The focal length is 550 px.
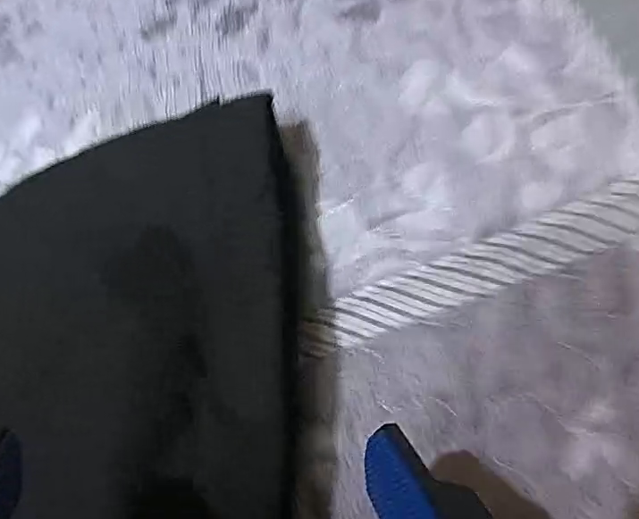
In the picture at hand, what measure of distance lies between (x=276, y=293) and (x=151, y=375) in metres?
0.049

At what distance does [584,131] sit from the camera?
0.553 feet

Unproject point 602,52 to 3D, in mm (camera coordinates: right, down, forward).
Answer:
(111, -77, 177)

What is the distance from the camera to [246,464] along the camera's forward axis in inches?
5.94

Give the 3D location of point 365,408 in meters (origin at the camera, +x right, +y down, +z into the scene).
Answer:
(0.015, 0.044, 0.160)

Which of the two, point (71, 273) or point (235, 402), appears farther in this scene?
point (71, 273)

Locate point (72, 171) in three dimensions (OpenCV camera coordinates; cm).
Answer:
(-10.6, -4.0, 22.0)

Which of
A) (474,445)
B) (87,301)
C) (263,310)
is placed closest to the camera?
(474,445)

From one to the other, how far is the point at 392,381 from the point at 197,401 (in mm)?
60

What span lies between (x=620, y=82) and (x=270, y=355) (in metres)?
0.157

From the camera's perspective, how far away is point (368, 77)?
0.681 ft

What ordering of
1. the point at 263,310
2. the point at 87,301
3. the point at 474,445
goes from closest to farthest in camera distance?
the point at 474,445
the point at 263,310
the point at 87,301

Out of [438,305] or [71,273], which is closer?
[438,305]

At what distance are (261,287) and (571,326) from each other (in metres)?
0.096

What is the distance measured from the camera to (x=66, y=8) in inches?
14.89

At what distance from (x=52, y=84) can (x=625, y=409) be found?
0.351m

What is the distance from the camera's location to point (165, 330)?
0.572 feet

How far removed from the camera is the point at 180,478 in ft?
0.507

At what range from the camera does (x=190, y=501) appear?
15.1 centimetres

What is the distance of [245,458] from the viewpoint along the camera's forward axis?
15.2 centimetres

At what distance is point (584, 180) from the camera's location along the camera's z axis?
0.163 metres

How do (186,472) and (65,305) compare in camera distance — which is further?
(65,305)

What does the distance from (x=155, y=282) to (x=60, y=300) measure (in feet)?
0.152
